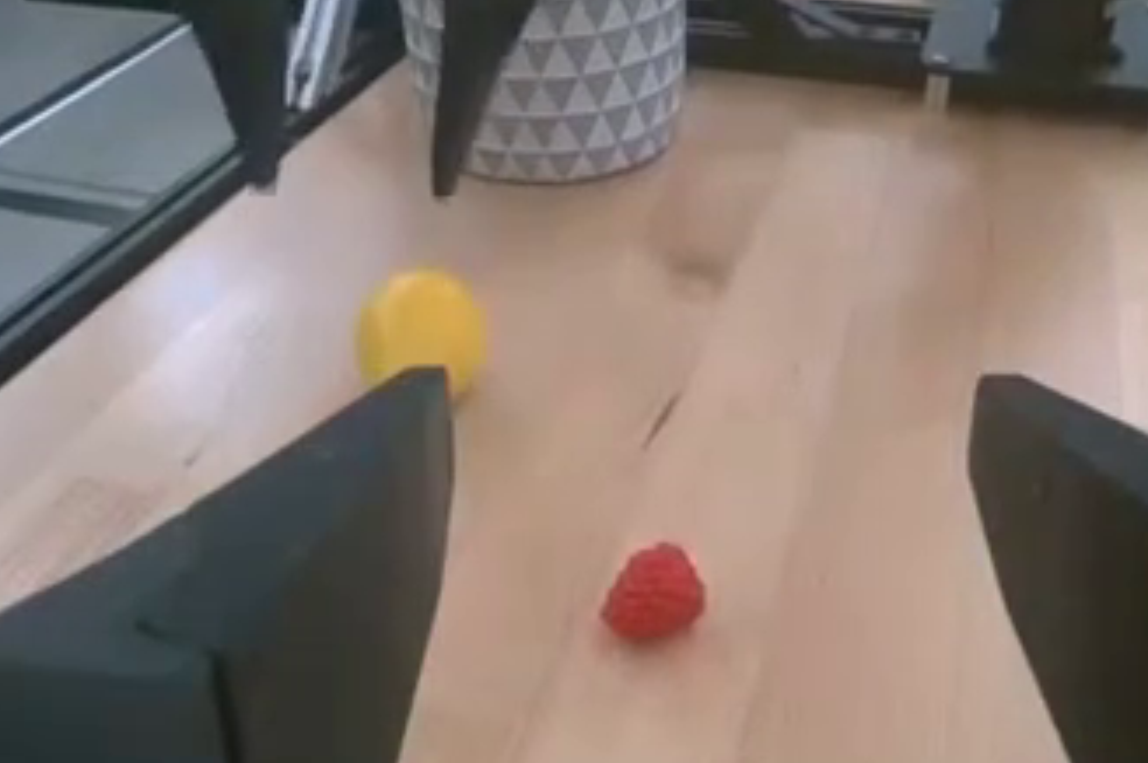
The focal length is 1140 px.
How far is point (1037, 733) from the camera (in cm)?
27.7
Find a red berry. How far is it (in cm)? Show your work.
Location: (656, 600)
Endpoints: (617, 635), (691, 561)
Span in the image = √((691 - 617)² + (635 - 561)²) = 105 px
True span ≈ 2.7 cm
Distance = focal length × true span / span in the image = 1140 × 2.7 / 105 = 29.3 cm
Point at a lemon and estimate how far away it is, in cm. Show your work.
Location: (421, 323)
Endpoints: (358, 332), (484, 332)
Span in the image = 484 - 358 = 126 px
True span ≈ 4.1 cm
Distance = focal length × true span / span in the image = 1140 × 4.1 / 126 = 37.1 cm
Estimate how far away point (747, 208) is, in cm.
49.4
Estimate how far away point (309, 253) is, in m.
0.473
